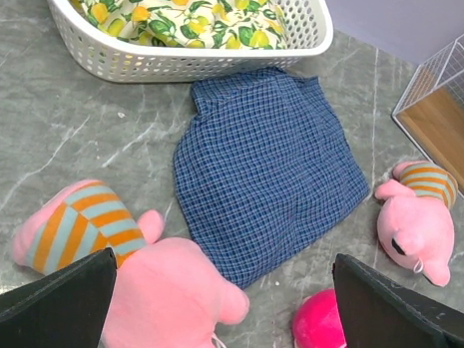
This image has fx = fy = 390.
Query: What's the left-right separation from the fingertips to the blue cloth @ 267,176? (Unit: centimeters)
Result: 3.5 cm right
Query: What's the camera's distance to the blue cloth @ 267,176? (Unit: centimeters)
Result: about 43.6 cm
Query: left or right of the gripper, the pink-hatted doll @ 318,334?
Result: right
Query: Along the viewing direction, how far away is the pink-hatted doll @ 318,334? (Unit: centimeters)
Result: about 39.5 cm
